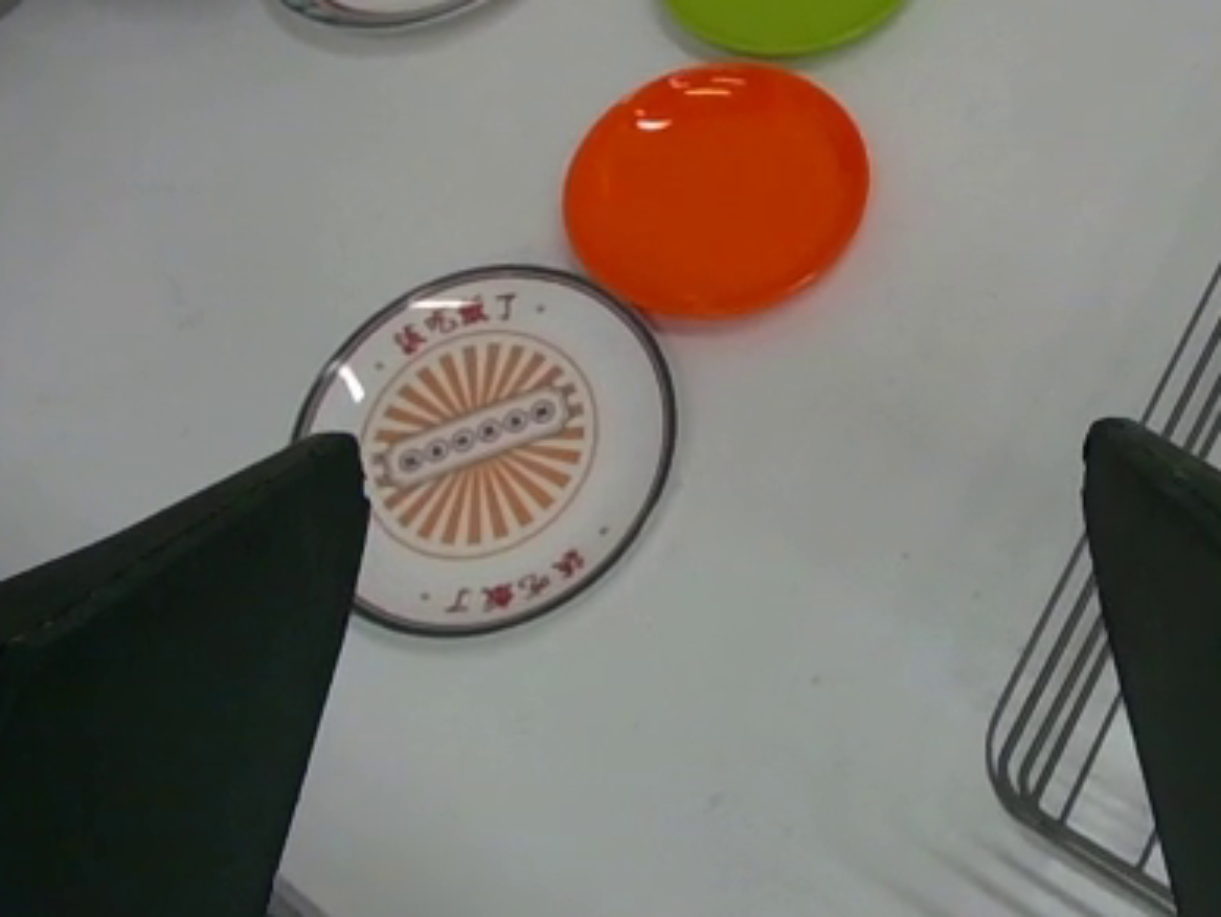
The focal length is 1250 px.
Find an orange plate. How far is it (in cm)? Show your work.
Pixel: (714, 189)
Edge pixels: (566, 189), (867, 189)
Apparent span = 867 - 566 = 301 px
Real span ≈ 15.0 cm
Depth = focal length × real span / apparent span = 1250 × 15.0 / 301 = 62.3 cm
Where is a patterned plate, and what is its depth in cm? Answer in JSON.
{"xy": [503, 400], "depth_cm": 57.5}
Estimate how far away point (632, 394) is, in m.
0.569
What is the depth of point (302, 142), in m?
0.675
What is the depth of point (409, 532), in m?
0.547
